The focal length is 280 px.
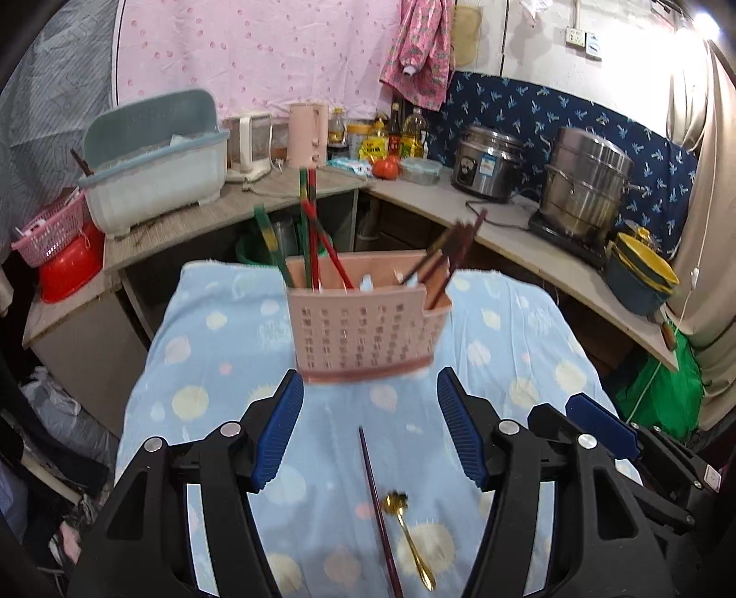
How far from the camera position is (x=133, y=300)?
50.4 centimetres

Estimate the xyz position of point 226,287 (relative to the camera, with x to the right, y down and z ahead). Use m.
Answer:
(-0.236, -0.018, 0.426)

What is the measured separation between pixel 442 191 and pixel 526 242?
37.4cm

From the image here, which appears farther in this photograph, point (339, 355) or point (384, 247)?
point (384, 247)

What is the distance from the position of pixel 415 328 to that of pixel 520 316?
25.7 centimetres

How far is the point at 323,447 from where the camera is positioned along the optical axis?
10.86 inches

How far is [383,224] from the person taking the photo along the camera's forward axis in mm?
1049

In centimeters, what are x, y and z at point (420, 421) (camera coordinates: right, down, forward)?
(6.2, 14.5, 31.1)

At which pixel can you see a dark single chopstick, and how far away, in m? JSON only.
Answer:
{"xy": [378, 511], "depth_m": 0.224}

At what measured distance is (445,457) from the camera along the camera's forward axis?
0.904ft

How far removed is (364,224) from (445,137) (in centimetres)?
66.2

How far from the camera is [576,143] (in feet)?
1.738

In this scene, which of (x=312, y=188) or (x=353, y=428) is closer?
(x=312, y=188)

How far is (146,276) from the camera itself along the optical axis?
60.9 cm

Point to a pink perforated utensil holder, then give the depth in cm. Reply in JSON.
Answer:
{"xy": [366, 318], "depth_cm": 28.5}

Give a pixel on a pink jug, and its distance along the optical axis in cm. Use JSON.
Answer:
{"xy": [307, 134], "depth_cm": 82.5}

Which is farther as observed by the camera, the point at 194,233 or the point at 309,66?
the point at 309,66

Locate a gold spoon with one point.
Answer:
(422, 570)

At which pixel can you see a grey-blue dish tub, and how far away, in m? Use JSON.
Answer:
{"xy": [157, 180], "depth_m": 0.465}

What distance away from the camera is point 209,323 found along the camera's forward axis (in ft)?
1.269

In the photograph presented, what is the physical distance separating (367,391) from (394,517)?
0.159 m

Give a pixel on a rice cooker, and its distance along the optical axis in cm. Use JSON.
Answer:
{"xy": [488, 163], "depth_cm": 83.6}

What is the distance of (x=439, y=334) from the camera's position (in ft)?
1.139
